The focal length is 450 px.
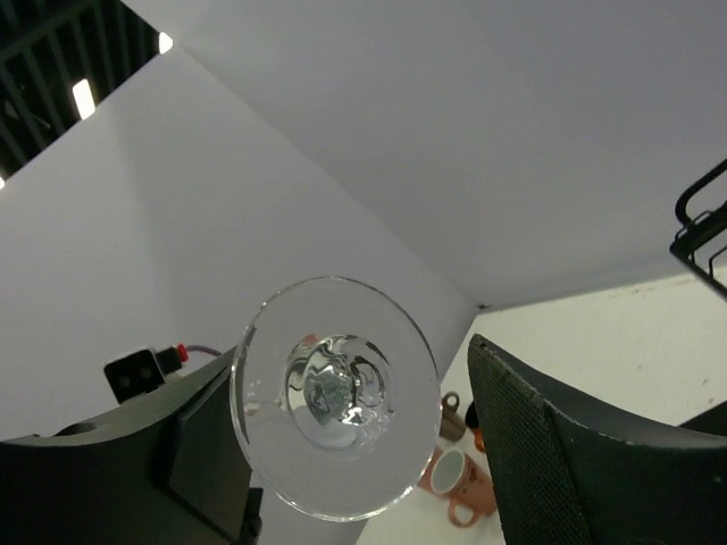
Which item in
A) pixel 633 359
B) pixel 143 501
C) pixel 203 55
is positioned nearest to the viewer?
pixel 143 501

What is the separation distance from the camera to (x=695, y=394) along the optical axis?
51.3 cm

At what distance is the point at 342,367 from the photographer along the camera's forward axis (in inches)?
4.35

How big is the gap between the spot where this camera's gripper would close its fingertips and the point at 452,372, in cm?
88.2

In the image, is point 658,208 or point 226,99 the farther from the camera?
point 226,99

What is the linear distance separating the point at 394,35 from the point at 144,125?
0.549 meters

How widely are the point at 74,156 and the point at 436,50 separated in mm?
686

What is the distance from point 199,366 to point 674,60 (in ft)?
2.807

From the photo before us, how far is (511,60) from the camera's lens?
1.907 feet

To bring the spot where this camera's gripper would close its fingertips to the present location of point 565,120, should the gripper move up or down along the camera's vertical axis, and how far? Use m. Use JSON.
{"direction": "up", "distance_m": 0.234}

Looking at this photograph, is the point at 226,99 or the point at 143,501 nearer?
the point at 143,501

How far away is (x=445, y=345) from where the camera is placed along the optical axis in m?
1.081

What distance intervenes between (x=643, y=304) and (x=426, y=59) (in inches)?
19.25

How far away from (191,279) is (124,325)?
0.143 meters

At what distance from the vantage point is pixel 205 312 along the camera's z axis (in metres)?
0.871

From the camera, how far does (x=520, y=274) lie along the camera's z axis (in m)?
0.927

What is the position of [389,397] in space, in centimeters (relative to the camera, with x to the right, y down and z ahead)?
(0.4, 3.0, 11.2)

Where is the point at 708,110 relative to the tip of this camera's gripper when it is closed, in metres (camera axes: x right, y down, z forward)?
(0.380, -0.209, 0.349)

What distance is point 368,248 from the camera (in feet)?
3.435

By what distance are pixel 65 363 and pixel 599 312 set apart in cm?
91.1

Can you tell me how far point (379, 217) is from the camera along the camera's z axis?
1057 millimetres

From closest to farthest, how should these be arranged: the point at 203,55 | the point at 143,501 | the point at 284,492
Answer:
the point at 143,501 → the point at 284,492 → the point at 203,55

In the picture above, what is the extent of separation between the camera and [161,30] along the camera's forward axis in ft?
3.131

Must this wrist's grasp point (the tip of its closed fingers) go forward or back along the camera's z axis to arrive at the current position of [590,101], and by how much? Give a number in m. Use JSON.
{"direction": "forward", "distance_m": 0.416}

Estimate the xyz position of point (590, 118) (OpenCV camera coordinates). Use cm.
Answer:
(28.6, -21.2, 58.3)

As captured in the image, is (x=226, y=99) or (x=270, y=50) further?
(x=226, y=99)

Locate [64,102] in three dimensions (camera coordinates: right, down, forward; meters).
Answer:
(-1.847, -1.059, 2.642)
